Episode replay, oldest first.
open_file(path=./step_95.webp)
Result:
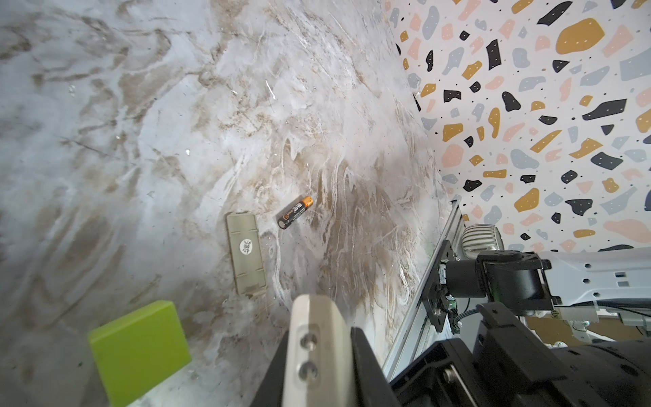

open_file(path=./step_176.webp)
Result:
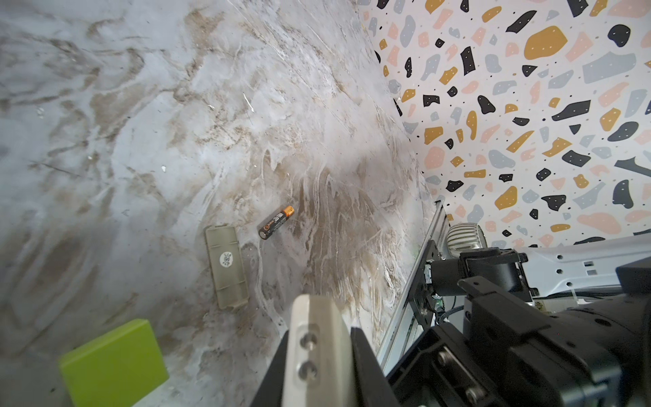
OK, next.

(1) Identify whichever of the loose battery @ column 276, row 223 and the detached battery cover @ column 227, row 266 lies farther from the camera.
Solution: loose battery
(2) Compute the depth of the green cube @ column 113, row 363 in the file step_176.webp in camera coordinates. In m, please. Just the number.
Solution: 0.100
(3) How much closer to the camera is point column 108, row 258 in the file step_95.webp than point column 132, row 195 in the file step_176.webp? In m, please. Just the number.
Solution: 0.024
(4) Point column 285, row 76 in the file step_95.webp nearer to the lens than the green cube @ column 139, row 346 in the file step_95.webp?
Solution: nope
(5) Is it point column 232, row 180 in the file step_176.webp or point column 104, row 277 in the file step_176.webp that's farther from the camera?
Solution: point column 232, row 180 in the file step_176.webp
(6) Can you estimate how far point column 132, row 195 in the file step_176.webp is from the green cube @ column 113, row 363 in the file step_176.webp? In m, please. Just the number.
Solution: 0.089
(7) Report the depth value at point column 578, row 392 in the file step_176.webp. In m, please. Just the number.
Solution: 0.080
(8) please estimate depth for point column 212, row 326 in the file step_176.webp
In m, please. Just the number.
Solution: 0.158
